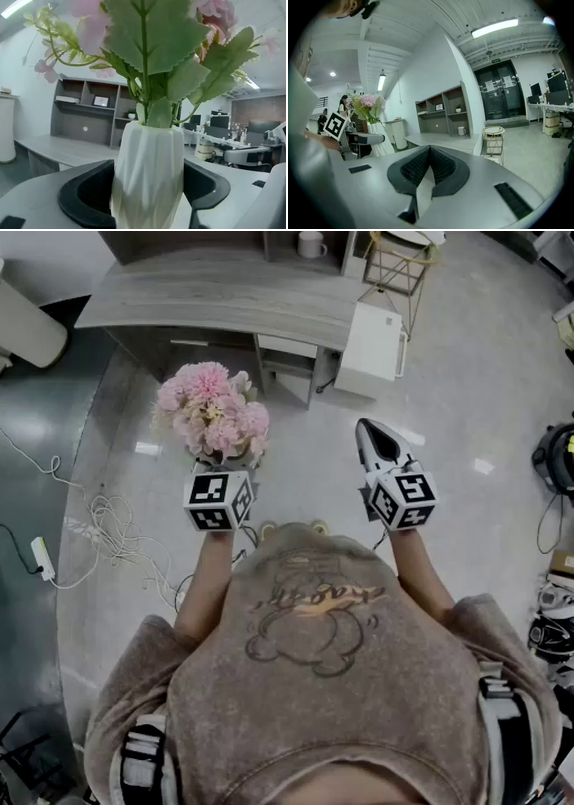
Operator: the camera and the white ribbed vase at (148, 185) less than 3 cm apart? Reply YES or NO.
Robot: NO
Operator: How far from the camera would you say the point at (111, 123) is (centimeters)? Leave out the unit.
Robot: 87.9
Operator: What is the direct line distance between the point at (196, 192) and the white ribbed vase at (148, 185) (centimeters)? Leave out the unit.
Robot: 4.7
